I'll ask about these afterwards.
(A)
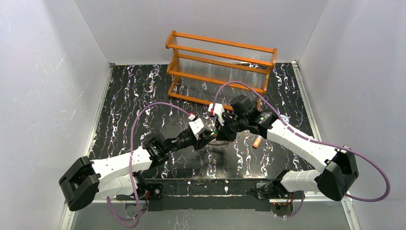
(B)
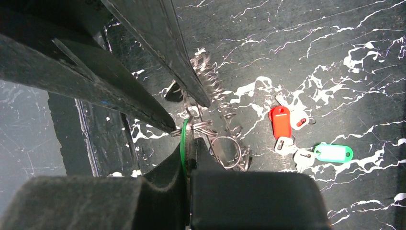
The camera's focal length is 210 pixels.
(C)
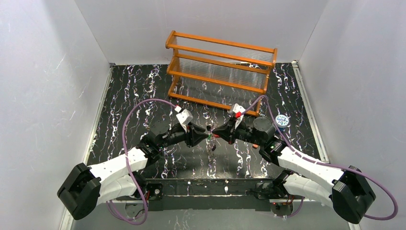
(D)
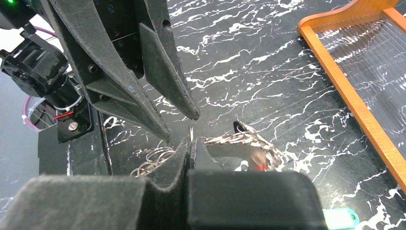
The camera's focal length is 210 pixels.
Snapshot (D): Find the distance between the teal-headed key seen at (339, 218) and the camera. About 10.1 inches.
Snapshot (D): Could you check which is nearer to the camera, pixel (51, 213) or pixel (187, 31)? That's pixel (51, 213).
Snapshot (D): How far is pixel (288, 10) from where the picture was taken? I'd estimate 19.8 inches.
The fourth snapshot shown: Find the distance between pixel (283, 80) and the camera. Approximately 15.4 inches.
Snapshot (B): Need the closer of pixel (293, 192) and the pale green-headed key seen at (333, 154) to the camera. I'd say pixel (293, 192).
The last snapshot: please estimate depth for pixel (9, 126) Depth: 17.6 inches.
